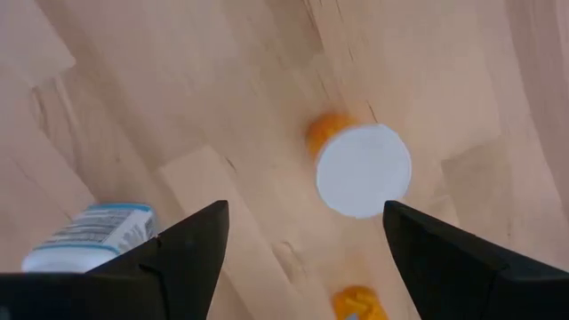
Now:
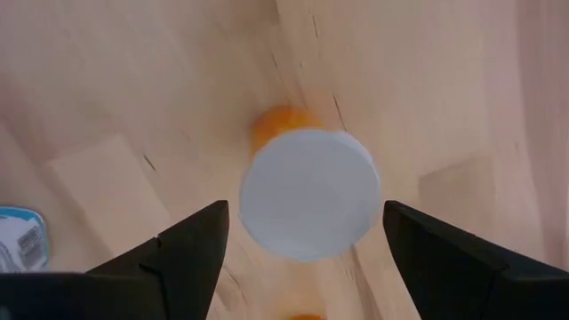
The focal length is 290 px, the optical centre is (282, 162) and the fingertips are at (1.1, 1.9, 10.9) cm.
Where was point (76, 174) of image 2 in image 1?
[178, 176]
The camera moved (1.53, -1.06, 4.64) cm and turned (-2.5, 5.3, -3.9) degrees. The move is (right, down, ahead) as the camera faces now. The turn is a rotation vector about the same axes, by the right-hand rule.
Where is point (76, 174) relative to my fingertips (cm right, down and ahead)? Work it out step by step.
Same point in image 1: (178, 176)
Lens distortion: small
With the camera's turn undone = (178, 176) rotated by (2.5, -5.3, 3.9) degrees = (146, 155)
Shift in x = 146 - 76 = 70 px
Pixels from centre = 146 - 282 = -136 px
Depth = (focal length * move right - pixels from centre * move ahead) / shift = (290 * 1.53 - (-136) * 4.64) / 70 = (443.7 - (-631.04)) / 70 = 1074.74 / 70 = 15.4 cm
Right of the camera ~ -11.1 cm
Down from the camera ~ 0.7 cm
From the fingertips = (right, down, depth) - fingertips = (-11.1, 0.7, 15.4) - (1.1, 1.9, 10.9) = (-12.2, -1.2, 4.5) cm
Between the fingers? no
